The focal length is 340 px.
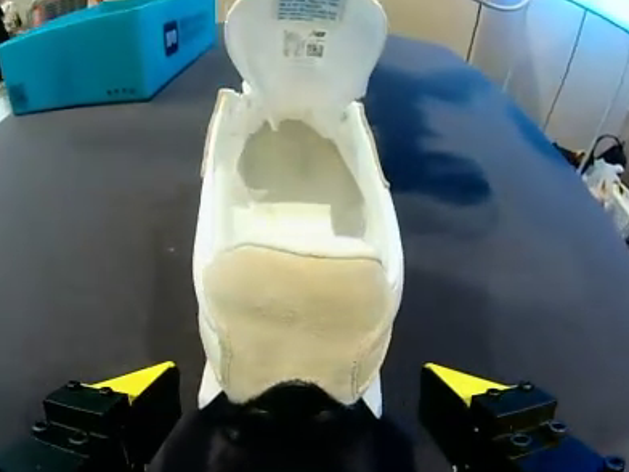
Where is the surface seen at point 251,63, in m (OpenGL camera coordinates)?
(-0.032, 0.090, -0.159)

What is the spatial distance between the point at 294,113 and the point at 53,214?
233 millimetres

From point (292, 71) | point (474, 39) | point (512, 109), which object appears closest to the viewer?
point (292, 71)

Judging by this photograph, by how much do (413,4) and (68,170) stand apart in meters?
2.162

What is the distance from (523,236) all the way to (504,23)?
2128mm

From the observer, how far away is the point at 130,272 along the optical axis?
0.690ft

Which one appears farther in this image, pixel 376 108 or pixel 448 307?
pixel 376 108

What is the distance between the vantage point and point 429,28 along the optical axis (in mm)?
1774

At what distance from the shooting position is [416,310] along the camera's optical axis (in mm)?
212

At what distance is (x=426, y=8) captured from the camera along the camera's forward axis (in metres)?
1.693

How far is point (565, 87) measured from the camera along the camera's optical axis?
1.777m

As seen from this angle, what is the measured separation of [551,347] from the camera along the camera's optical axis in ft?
0.638

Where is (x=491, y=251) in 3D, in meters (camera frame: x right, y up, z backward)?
(0.149, -0.012, -0.258)

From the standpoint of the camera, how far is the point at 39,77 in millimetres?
357

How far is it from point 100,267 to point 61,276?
0.111 ft

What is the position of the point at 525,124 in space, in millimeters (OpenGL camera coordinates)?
(376, 198, -495)

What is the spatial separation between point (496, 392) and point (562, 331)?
0.663ft

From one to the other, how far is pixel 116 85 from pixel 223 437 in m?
0.464

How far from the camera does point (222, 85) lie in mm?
460

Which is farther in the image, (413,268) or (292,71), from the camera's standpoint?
(413,268)

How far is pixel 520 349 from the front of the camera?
0.194 metres

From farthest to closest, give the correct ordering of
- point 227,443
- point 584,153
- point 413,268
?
point 584,153 → point 413,268 → point 227,443
